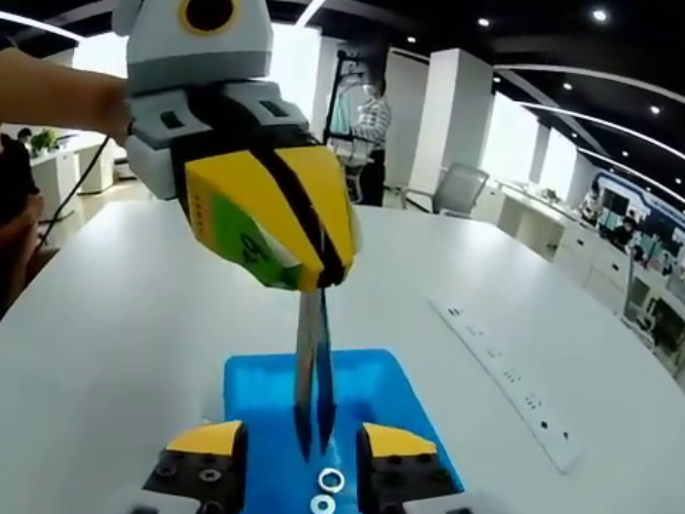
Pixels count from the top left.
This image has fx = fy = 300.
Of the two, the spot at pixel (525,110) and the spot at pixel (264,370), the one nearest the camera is the spot at pixel (264,370).
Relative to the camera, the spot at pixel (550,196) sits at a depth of four hundred twelve centimetres.
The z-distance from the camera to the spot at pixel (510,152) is four hundred thirty-eight centimetres.
